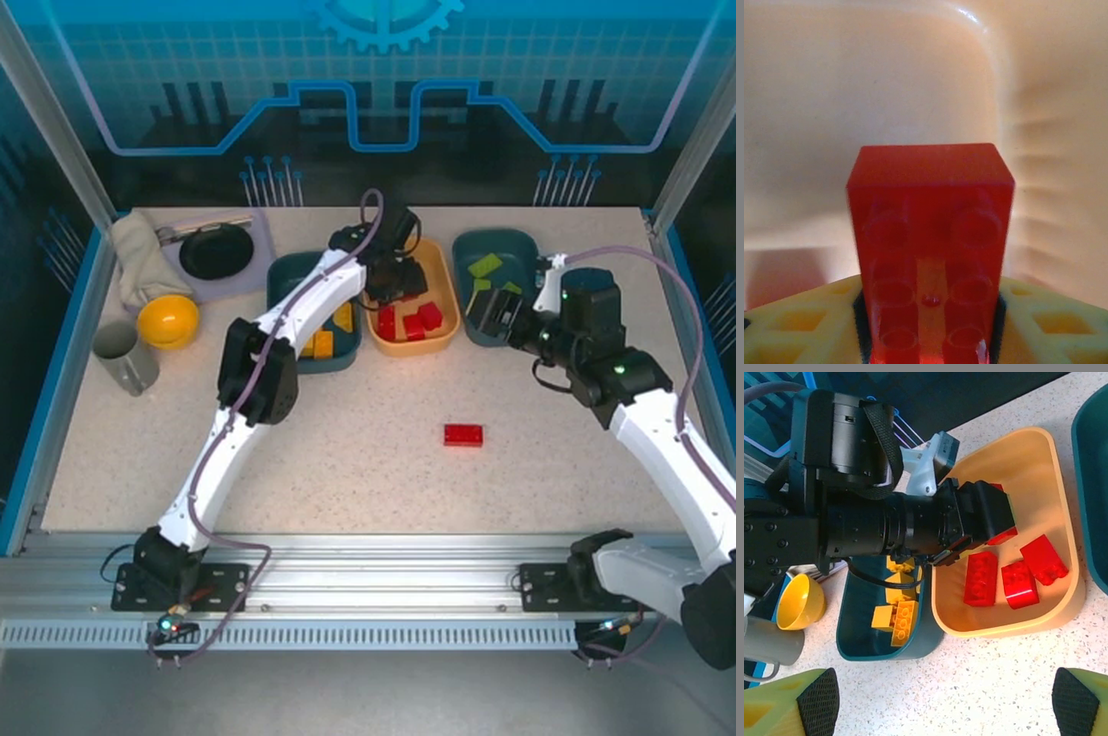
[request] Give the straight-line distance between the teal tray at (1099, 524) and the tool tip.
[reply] The gap is 10.7in.
